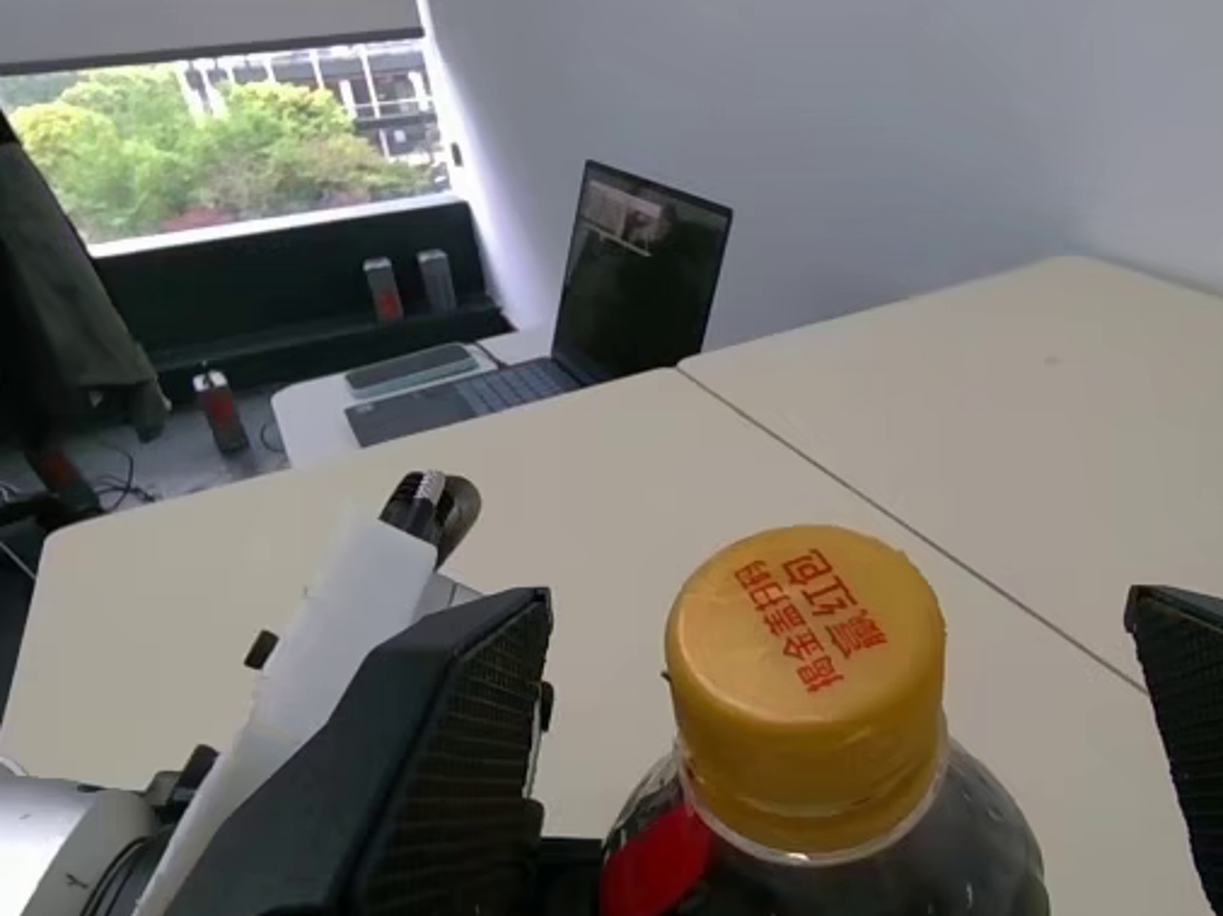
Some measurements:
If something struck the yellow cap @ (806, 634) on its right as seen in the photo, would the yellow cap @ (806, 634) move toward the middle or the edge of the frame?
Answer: the middle
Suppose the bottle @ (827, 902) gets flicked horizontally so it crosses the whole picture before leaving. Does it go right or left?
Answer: left
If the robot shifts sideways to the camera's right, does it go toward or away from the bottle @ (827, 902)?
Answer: toward
